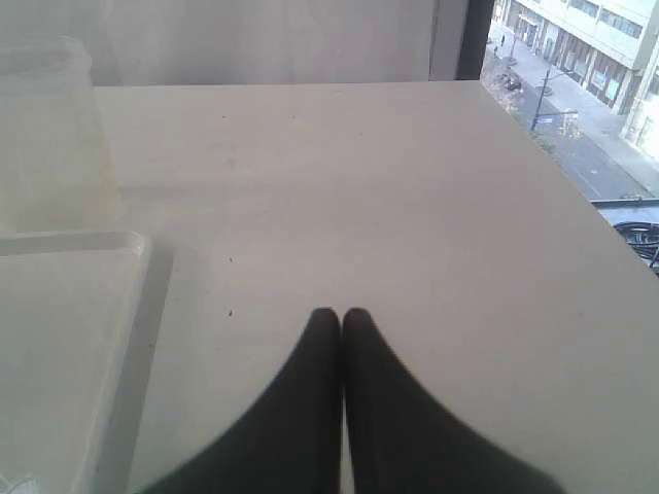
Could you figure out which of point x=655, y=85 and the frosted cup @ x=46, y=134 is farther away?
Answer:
point x=655, y=85
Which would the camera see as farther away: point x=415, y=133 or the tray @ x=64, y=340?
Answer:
point x=415, y=133
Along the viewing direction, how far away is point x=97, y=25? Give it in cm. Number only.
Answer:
75.5
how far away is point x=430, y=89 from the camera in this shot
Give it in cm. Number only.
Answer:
76.3
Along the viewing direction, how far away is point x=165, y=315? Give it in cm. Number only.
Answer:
35.9
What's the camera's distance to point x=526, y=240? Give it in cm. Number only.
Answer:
44.2
